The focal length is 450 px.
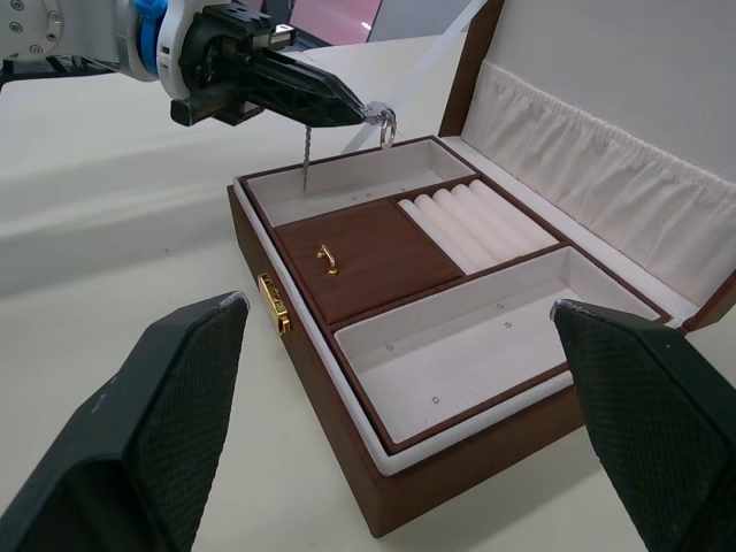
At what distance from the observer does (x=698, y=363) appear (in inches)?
2.67

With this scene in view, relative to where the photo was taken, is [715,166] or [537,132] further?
[537,132]

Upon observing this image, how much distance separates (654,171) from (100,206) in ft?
1.28

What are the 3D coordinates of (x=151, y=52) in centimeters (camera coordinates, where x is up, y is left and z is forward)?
(12.8, 12.2, 25.3)

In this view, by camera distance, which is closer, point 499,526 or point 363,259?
point 499,526

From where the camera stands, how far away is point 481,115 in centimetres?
34.1

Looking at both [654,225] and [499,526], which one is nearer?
[499,526]

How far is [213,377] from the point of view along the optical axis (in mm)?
81

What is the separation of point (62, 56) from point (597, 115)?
315 mm

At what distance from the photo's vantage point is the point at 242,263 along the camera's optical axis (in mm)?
314

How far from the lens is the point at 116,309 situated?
27.8cm

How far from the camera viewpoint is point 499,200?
0.29m

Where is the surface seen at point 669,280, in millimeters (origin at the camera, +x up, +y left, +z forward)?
(-2, -168, 244)

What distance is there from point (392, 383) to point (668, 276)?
0.17 m

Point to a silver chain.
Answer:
(307,148)

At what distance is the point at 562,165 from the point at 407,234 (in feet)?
0.39

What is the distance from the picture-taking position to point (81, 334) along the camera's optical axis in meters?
0.26

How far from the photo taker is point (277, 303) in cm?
22.8
